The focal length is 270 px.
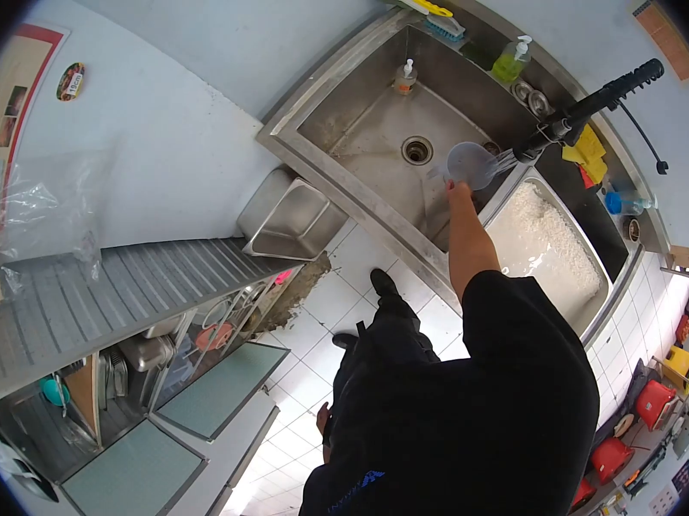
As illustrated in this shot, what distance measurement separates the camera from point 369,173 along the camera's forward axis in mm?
921

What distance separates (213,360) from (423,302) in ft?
3.946

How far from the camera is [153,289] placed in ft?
1.623

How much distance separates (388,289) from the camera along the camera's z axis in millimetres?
1481

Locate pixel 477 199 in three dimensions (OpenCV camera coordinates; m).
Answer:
(0.395, -0.175, 0.701)

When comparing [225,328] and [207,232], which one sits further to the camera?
[225,328]

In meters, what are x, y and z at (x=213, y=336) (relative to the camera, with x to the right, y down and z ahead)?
(-0.517, 0.306, 0.919)

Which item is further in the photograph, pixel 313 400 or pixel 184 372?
pixel 313 400

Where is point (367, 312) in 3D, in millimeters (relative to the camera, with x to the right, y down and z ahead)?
(135, 322, 1520)

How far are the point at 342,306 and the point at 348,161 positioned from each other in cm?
89.8

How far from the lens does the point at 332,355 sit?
60.75 inches

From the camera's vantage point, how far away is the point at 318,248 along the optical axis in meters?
1.360

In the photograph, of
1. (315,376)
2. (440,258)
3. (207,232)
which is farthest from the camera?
(315,376)

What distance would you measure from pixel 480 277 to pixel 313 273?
1.257 metres

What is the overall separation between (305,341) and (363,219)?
3.849ft

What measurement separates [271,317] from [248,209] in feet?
2.983

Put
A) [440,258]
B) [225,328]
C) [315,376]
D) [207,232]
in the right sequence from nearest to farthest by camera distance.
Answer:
[440,258] → [207,232] → [225,328] → [315,376]

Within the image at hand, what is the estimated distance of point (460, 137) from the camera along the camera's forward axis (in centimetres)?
84.8

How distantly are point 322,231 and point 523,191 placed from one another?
0.978 m

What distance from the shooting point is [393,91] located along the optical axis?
0.849 m

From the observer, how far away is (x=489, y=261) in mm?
399

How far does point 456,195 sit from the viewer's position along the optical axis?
614 millimetres

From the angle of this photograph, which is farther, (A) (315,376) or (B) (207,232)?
(A) (315,376)
